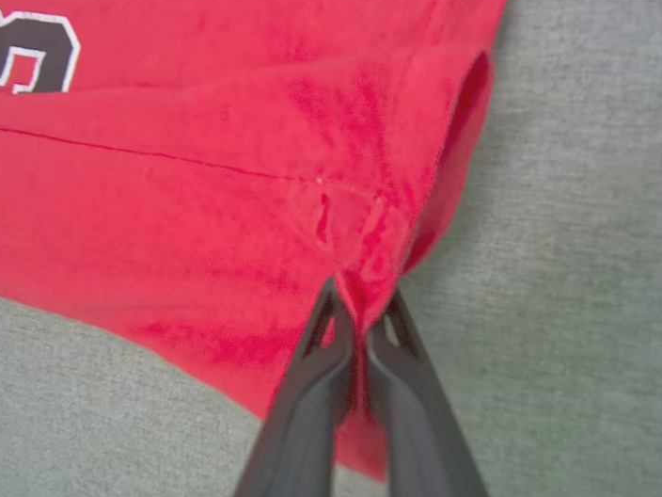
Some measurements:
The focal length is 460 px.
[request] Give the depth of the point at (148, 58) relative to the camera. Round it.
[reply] 16 centimetres.
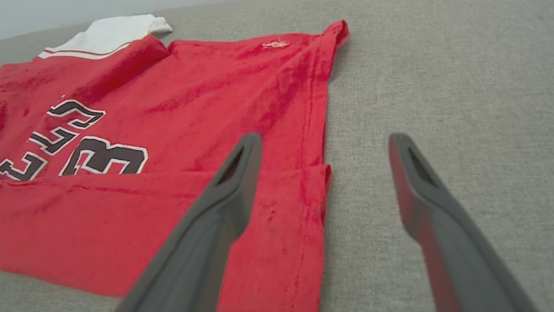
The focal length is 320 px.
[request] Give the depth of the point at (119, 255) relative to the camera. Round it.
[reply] 22 centimetres.
